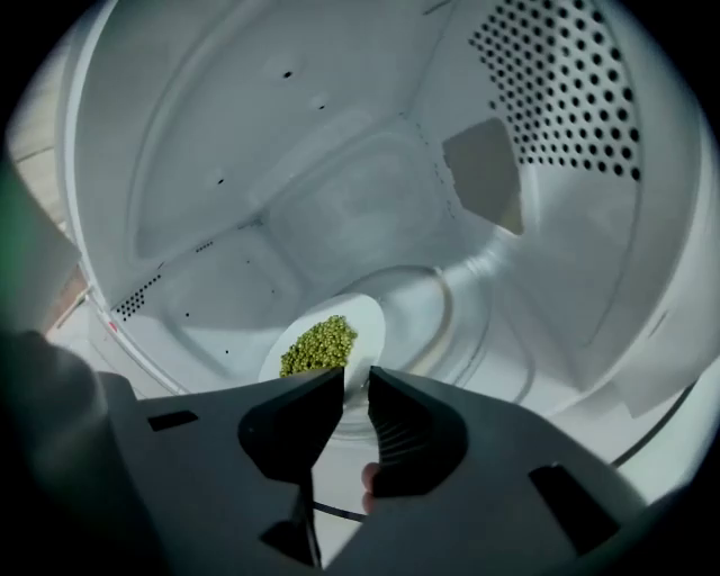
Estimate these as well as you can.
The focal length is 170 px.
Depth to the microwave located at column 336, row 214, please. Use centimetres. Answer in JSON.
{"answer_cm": 27}
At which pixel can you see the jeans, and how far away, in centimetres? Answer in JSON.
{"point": null, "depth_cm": null}
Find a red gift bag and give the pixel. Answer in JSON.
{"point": null}
